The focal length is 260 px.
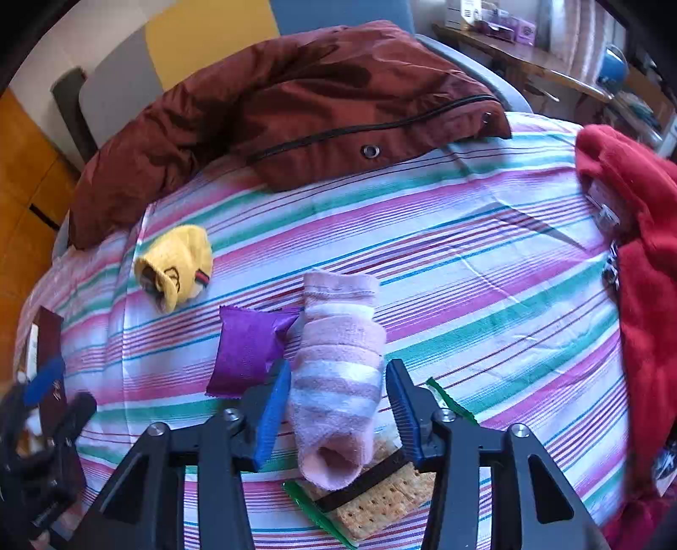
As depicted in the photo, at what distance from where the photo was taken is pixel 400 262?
0.178 metres

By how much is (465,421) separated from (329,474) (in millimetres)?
71

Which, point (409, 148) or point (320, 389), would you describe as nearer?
point (320, 389)

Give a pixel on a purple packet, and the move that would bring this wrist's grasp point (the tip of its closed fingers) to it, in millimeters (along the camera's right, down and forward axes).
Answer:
(247, 351), offset (-53, -5, 13)

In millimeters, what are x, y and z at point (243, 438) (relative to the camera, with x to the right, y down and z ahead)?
(-28, 43, 67)

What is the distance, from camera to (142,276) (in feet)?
0.479

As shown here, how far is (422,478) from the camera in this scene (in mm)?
106

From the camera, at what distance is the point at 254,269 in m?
0.194

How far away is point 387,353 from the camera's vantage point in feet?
0.511

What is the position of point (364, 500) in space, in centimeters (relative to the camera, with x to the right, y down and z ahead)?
(1.4, 10.7, 10.5)

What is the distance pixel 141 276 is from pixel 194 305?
5.4 centimetres

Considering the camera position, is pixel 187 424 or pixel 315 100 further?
pixel 315 100

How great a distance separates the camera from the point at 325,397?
0.356 ft

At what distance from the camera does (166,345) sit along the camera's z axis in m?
0.180

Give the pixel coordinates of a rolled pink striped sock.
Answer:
(338,372)

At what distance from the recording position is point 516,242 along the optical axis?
16.8 cm

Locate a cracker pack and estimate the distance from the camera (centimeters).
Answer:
[381, 504], 10.3 centimeters

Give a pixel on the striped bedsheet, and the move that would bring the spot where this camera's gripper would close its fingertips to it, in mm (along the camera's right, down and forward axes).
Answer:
(486, 271), offset (106, -55, 35)

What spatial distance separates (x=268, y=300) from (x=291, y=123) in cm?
15.8

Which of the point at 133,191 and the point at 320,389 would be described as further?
the point at 133,191
